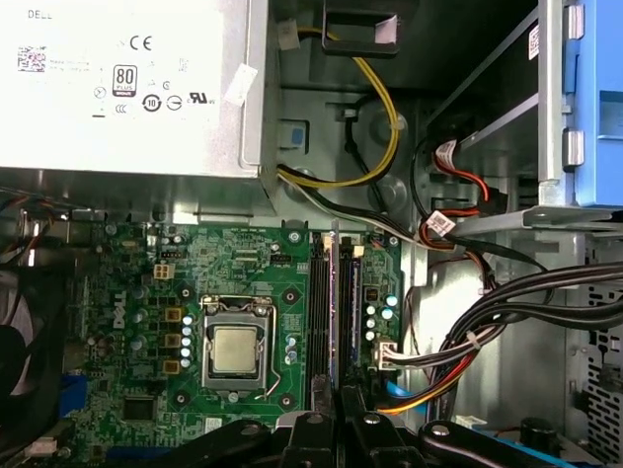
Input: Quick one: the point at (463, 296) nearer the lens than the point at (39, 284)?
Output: No.
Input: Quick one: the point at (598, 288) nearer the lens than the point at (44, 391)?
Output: No.
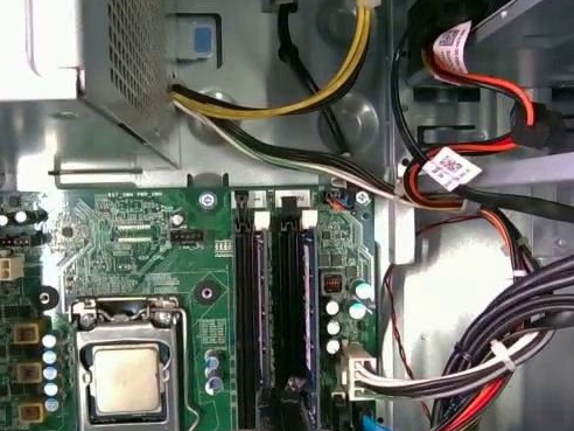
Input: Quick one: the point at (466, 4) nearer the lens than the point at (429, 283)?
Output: Yes.
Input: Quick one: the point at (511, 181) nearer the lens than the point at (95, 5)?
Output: No.
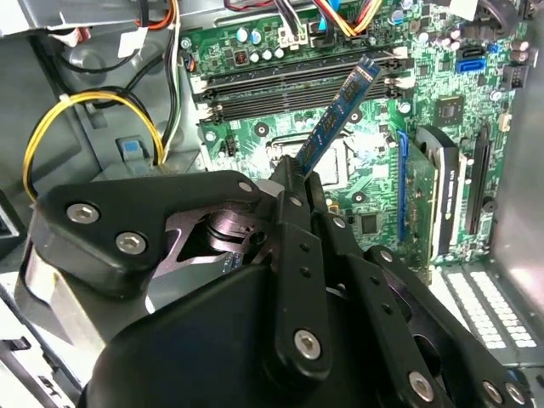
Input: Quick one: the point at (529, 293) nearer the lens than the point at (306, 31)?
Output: No.
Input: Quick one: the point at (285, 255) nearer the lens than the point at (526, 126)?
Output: Yes.
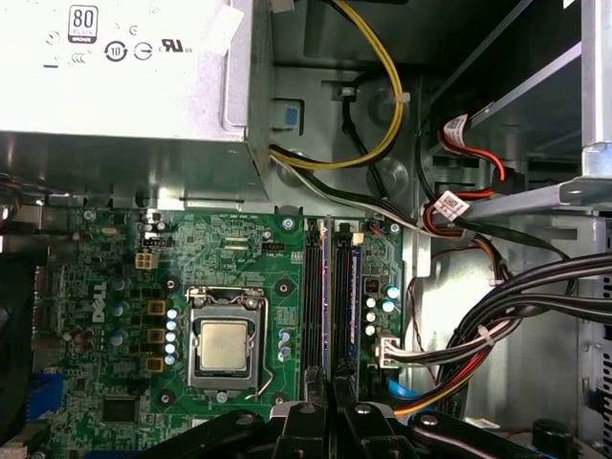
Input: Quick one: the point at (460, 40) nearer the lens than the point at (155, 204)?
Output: Yes.
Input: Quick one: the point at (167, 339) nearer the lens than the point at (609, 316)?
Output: No.
